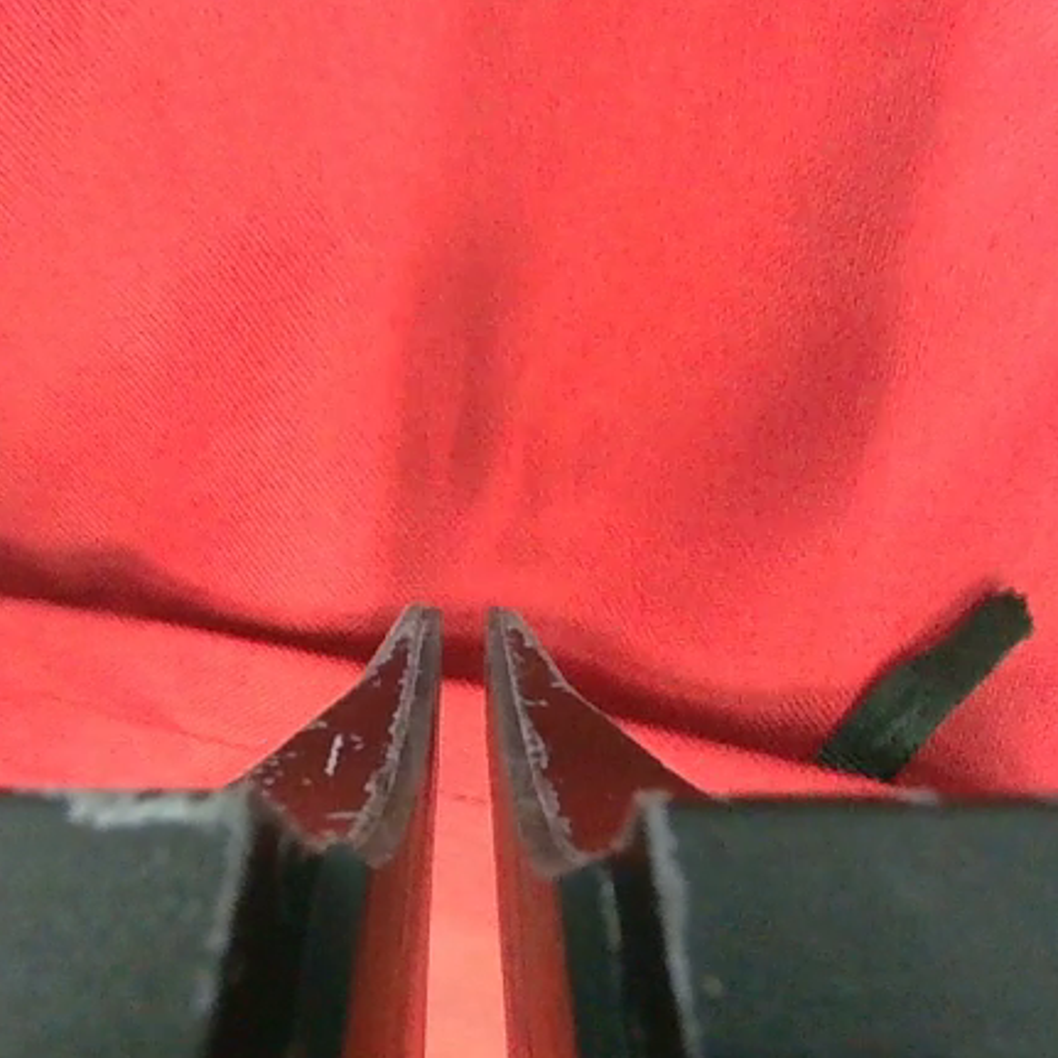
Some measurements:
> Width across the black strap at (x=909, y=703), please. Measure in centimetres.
1.1cm
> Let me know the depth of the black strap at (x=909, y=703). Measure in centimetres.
15.8cm
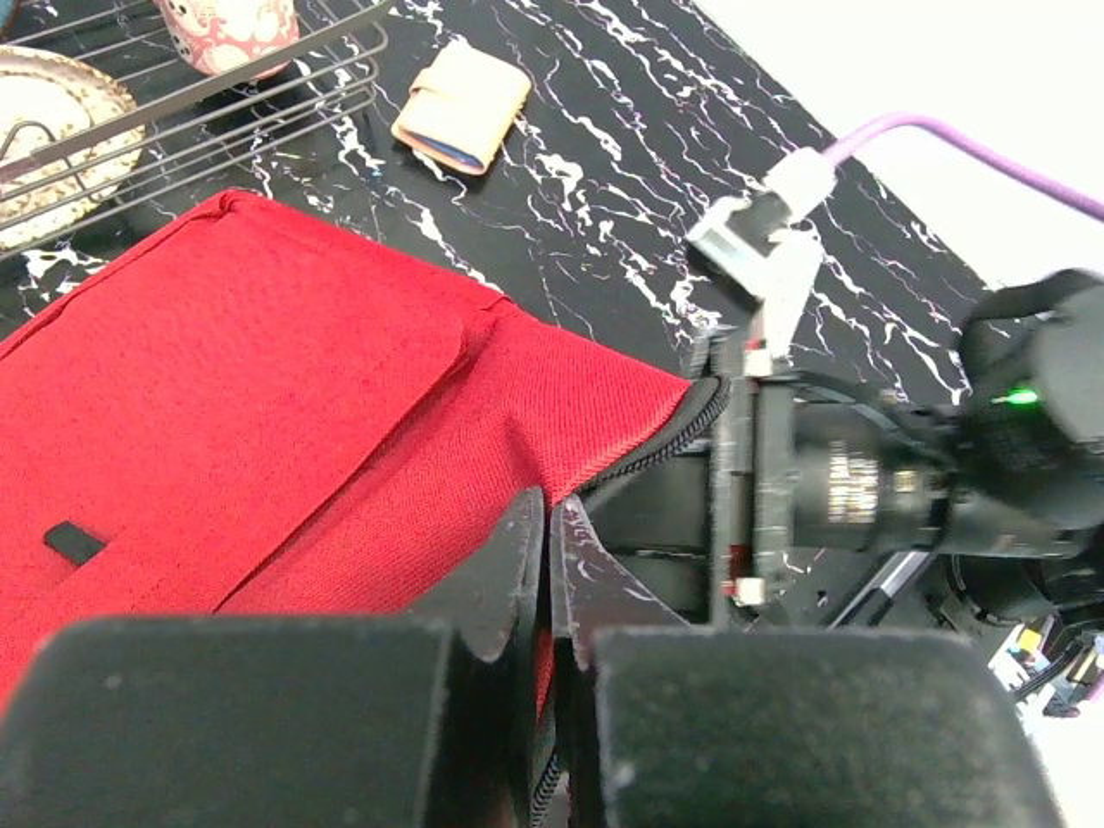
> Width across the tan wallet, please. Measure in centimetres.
7.7cm
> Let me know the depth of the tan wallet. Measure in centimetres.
51.4cm
